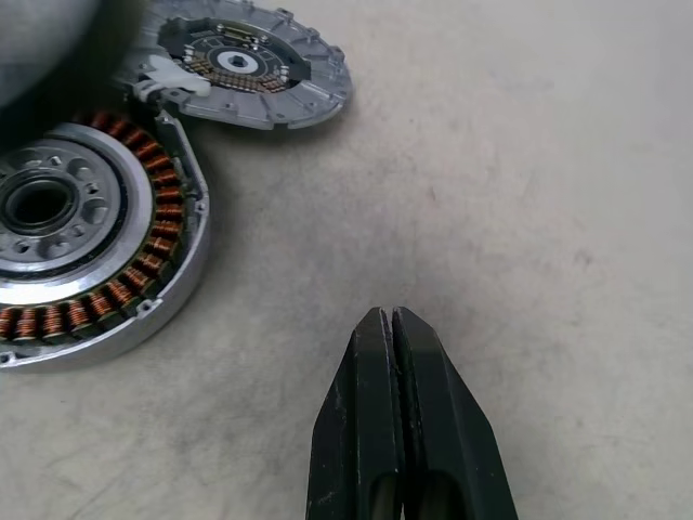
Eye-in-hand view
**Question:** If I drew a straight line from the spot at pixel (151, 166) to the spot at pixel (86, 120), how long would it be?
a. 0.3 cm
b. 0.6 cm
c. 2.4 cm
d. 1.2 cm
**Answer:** c

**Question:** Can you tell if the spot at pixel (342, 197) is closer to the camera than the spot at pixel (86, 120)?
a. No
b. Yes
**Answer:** a

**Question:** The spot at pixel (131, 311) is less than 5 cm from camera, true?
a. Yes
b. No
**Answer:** b

